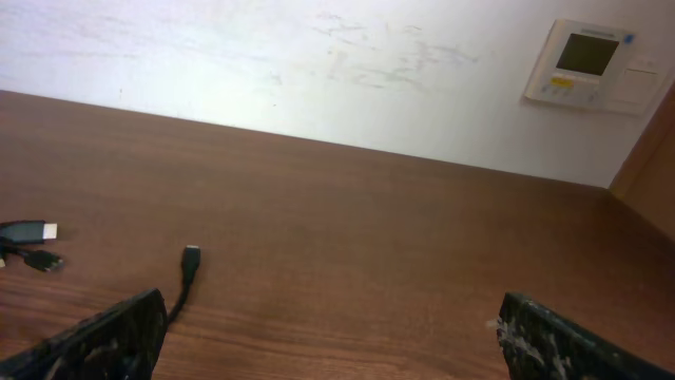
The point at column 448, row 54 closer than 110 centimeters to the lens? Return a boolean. true
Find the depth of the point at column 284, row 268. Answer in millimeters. Depth: 338 millimeters.
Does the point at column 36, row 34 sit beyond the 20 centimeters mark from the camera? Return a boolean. true
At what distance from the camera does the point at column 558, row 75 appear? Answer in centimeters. Close to 55.3 centimeters.
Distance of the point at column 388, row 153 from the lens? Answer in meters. It's roughly 0.628 meters from the lens.
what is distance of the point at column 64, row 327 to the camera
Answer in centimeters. It's 25.0 centimeters away.
